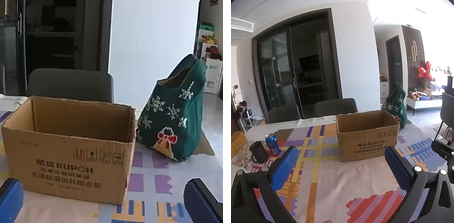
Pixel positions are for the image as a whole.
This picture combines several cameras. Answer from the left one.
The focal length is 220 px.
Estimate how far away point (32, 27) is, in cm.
344.4
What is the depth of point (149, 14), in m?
1.31
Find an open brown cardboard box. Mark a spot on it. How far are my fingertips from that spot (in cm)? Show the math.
Where the fingertips would meet: at (105, 177), depth ≈ 12.9 cm
Open brown cardboard box: at (70, 148), depth ≈ 33.5 cm
Ahead = object depth − fingertip depth = 33.5 − 12.9 = 20.6 cm
Right of the fingertips ≈ -5.2 cm
Down from the fingertips ≈ 1.2 cm
Distance = √(ahead² + right² + down²) = √(20.6² + (-5.2)² + 1.2²) = 21.3 cm
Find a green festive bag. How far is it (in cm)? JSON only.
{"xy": [175, 107], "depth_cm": 48.6}
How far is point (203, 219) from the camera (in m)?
0.09
